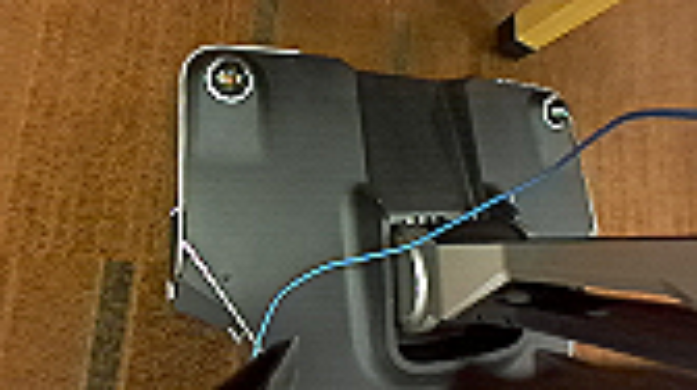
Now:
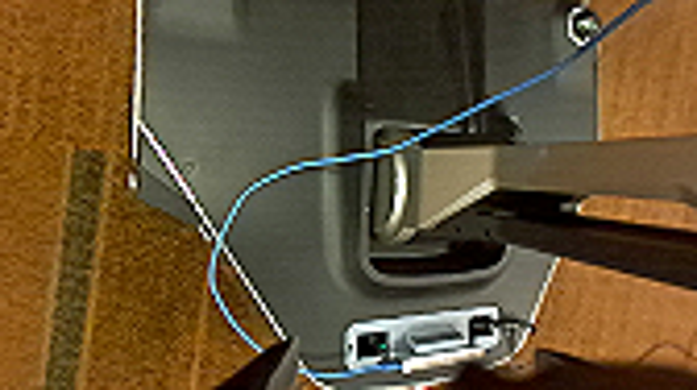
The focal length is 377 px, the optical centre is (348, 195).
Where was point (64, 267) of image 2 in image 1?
[91, 379]
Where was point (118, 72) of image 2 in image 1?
[147, 186]
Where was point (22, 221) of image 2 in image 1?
[54, 337]
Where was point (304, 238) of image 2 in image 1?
[335, 334]
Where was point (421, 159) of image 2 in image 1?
[436, 254]
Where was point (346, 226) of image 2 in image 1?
[372, 318]
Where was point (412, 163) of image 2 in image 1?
[429, 258]
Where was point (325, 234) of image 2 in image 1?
[354, 328]
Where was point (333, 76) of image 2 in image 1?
[348, 181]
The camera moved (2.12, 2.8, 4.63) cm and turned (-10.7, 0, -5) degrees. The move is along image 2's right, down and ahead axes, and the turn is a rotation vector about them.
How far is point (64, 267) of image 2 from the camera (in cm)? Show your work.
In image 1: (91, 379)
Lens distortion: small
With the camera's turn undone = (91, 379) rotated by (10.7, 0, 5) degrees = (96, 277)
Shift in x = 96 - 64 = 32 px
Pixels from centre = 96 - 348 = -252 px
Depth = (focal length * move right - pixels from centre * move ahead) / shift = (377 * 2.12 - (-252) * 4.63) / 32 = (799.24 - (-1166.76)) / 32 = 1966 / 32 = 61.4 cm
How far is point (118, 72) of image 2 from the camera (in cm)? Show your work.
In image 1: (147, 186)
Lens distortion: small
With the camera's turn undone = (147, 186) rotated by (10.7, 0, 5) degrees = (146, 96)
Shift in x = 146 - 118 = 28 px
Pixels from centre = 146 - 348 = -202 px
Depth = (focal length * move right - pixels from centre * move ahead) / shift = (377 * 2.12 - (-202) * 4.63) / 28 = (799.24 - (-935.26)) / 28 = 1734.5 / 28 = 61.9 cm
